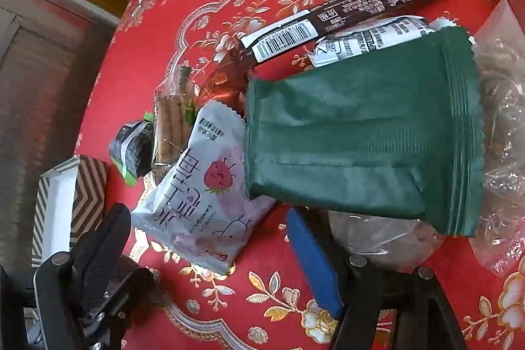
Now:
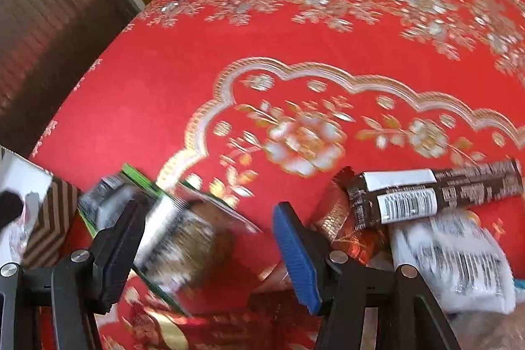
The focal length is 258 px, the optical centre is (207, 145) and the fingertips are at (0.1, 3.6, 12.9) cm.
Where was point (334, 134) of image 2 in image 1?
[257, 24]
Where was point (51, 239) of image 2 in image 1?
[91, 206]
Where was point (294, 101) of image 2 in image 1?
[226, 20]
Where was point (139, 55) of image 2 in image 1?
[124, 55]
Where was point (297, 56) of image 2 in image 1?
out of view
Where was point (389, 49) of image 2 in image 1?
out of view
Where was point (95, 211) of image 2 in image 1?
[119, 149]
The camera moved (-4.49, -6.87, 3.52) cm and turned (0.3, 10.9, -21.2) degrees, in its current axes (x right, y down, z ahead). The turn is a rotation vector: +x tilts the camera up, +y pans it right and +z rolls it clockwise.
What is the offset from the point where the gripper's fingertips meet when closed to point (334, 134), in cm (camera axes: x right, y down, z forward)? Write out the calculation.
In image 1: (257, 24)
Lens distortion: too large to triangulate
Depth by eye ~ 14.6 cm
Right of the camera ~ 7.9 cm
Down from the camera ~ -0.7 cm
Offset = (right, down, depth) - fingertips = (7.9, -0.7, 14.6) - (0.1, 3.6, 12.9) = (7.8, -4.3, 1.7) cm
Is that point where the fingertips would close? no
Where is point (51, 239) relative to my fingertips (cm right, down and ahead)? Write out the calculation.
In image 1: (91, 206)
Lens distortion: too large to triangulate
Depth by eye ~ 17.7 cm
Right of the camera ~ -13.1 cm
Down from the camera ~ 7.9 cm
Offset = (right, down, depth) - fingertips = (-13.1, 7.9, 17.7) - (0.1, 3.6, 12.9) = (-13.2, 4.3, 4.8) cm
Is that point where the fingertips would close? no
